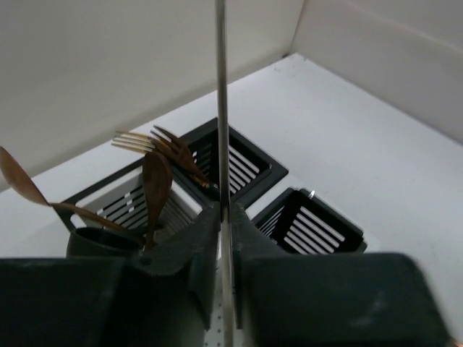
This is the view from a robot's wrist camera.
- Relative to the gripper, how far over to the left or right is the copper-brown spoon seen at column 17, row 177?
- 140 mm left.
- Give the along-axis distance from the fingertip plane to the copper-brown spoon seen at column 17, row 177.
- Around 38 mm.
